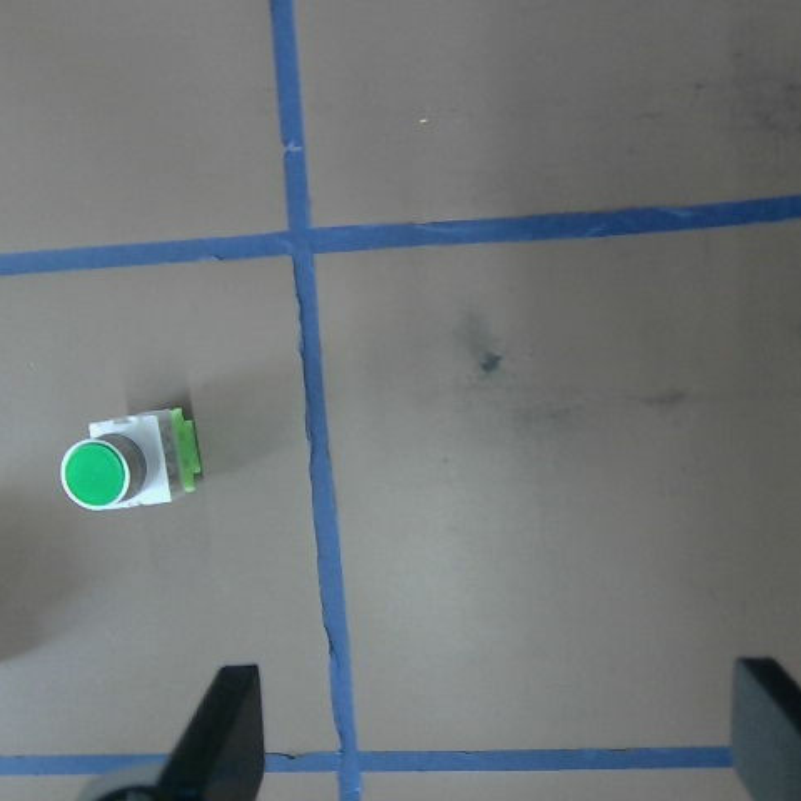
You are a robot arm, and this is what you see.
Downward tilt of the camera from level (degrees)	80
